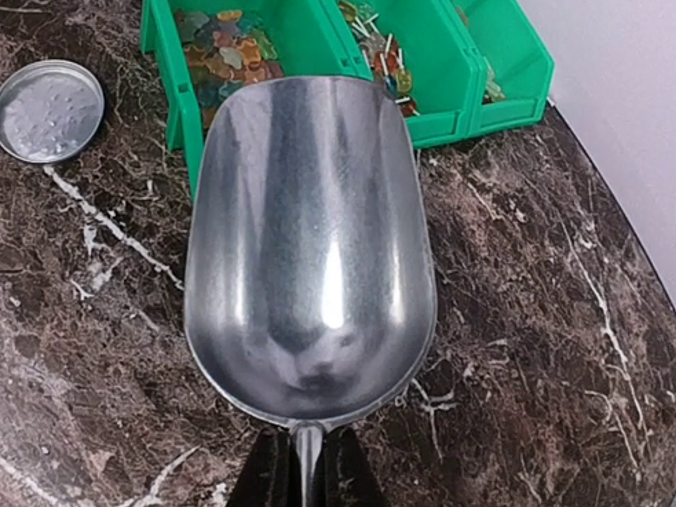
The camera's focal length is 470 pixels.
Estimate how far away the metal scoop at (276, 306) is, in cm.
10.4
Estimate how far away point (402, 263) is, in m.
0.10
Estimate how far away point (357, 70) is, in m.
0.30
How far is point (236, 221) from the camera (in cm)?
10.7
